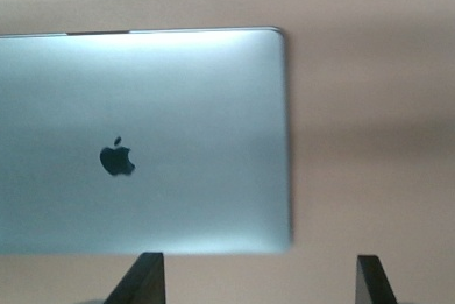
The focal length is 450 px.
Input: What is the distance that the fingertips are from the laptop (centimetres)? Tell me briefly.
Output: The gap is 26.7 cm.
